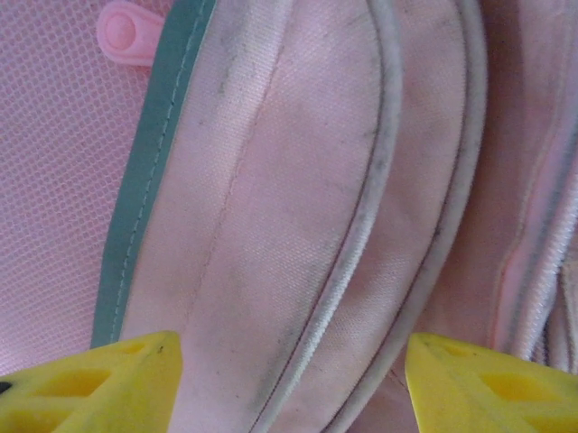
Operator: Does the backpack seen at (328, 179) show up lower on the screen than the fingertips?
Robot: No
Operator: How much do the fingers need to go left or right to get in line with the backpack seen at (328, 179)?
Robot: Right by 0.7 cm
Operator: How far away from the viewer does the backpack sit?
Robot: 7.8 cm
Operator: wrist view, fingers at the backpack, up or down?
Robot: Up
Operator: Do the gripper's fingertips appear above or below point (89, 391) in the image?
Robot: Above
